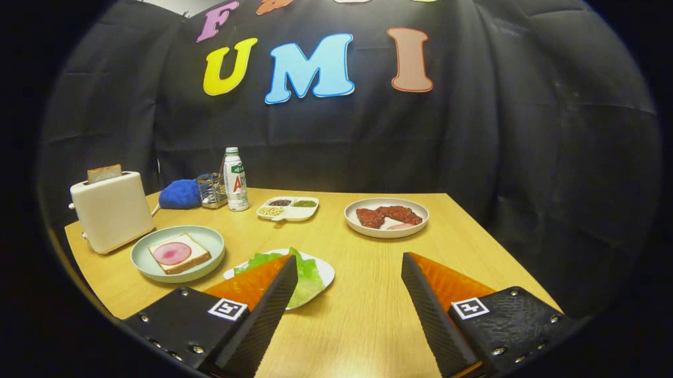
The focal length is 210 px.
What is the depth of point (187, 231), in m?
0.338
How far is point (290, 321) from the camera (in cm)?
17.6
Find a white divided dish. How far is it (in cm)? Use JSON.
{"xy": [293, 214], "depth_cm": 48.9}
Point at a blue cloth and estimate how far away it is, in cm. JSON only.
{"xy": [180, 195], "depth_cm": 51.2}
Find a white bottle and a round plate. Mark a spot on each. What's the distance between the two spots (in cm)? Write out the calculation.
White bottle: pixel (232, 163), depth ≈ 51.5 cm
Round plate: pixel (371, 203), depth ≈ 53.6 cm
Difference in the image plane ≈ 39.2 cm
Depth difference = 53.6 - 51.5 = 2.1 cm
Straight-line distance = √(difference in the image plane² + depth difference²) = √(39.2² + 2.1²) = 39.3 cm
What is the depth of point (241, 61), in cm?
72.2
